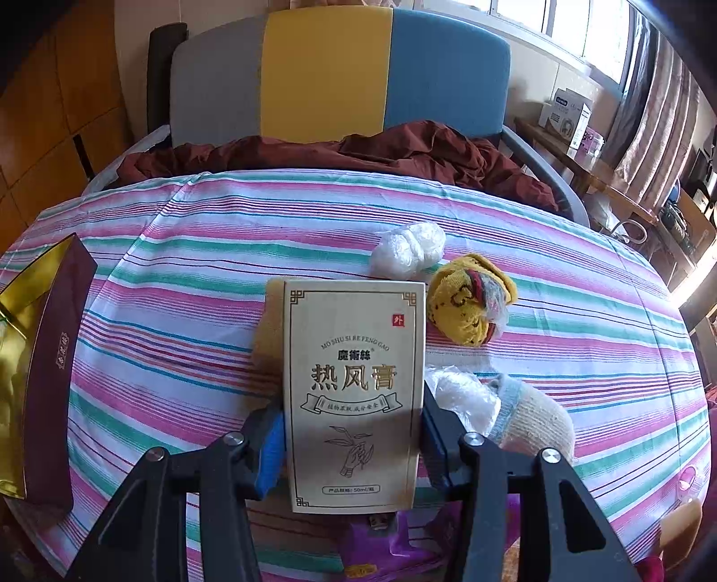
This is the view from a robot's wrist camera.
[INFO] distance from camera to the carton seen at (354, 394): 9 cm.
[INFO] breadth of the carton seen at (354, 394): 5 cm.
